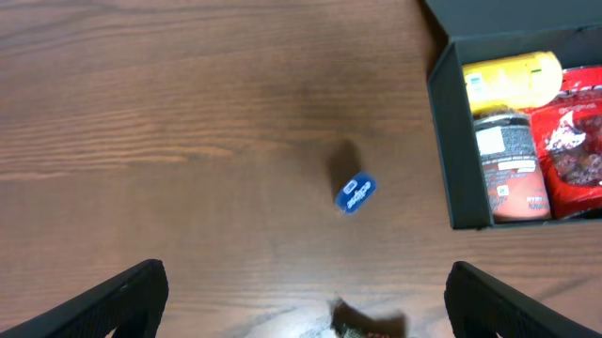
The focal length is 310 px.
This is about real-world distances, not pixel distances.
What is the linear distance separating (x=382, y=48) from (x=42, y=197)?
0.473 metres

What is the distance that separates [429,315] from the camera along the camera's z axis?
31.7 cm

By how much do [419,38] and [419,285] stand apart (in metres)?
0.297

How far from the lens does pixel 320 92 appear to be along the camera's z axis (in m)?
0.381

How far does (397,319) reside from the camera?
12.57 inches

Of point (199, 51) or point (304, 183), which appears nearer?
point (304, 183)

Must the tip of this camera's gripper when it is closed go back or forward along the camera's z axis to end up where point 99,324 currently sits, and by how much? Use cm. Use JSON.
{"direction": "back", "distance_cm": 2.7}

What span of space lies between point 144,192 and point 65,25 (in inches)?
11.40

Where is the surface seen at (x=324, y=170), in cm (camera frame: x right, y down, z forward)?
(2.4, 0.2, 36.0)

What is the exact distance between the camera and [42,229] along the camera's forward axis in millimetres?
377

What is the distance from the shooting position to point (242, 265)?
345 mm

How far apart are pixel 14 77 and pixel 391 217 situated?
0.548 metres

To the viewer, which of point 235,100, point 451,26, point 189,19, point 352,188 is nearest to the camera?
point 352,188

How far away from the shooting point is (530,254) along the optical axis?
0.320 m

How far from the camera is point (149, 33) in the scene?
42.4 cm

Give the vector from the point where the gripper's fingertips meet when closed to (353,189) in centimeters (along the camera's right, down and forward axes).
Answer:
(4.6, -1.6, 17.9)

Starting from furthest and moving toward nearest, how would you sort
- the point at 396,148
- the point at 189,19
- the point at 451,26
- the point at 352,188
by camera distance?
the point at 189,19 → the point at 396,148 → the point at 451,26 → the point at 352,188

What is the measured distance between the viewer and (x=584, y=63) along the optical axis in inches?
13.39

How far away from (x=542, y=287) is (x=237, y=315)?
0.323m

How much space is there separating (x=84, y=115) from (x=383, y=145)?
1.289 ft

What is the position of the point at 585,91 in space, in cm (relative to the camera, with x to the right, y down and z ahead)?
(30.3, -8.3, 32.4)

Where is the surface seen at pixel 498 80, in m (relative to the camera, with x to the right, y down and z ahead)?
(0.193, -0.088, 0.301)

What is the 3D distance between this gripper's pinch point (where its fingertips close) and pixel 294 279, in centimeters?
25.8

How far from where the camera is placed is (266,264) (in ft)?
1.126

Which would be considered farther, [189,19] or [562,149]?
[189,19]

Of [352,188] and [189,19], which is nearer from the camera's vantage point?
[352,188]

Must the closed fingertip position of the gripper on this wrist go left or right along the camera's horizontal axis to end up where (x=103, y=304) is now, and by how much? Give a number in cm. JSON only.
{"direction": "left", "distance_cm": 4.5}
